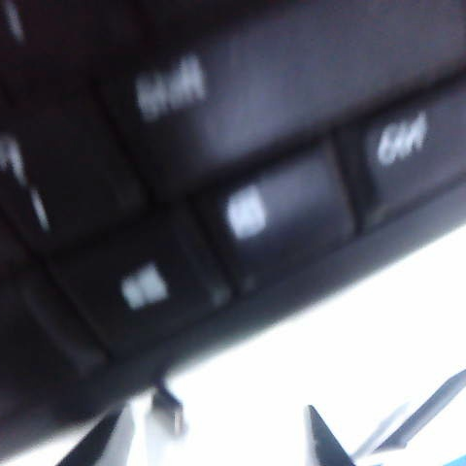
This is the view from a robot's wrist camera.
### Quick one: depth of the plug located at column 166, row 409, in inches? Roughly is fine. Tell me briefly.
4 inches, roughly.

